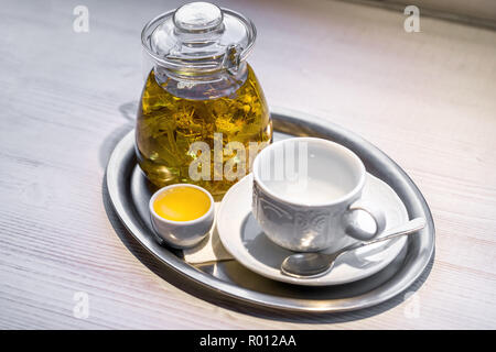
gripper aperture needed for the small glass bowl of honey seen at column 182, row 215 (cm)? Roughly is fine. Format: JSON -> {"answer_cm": 5}
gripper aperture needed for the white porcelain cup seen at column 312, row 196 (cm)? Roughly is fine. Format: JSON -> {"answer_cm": 9}
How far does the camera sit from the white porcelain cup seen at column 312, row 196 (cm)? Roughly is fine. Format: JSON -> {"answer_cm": 73}
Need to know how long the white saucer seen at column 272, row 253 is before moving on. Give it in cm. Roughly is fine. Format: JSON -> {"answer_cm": 15}
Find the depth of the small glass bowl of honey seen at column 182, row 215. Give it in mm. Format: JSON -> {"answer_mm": 714}
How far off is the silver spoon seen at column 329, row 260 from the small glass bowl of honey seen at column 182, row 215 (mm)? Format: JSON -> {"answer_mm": 126}
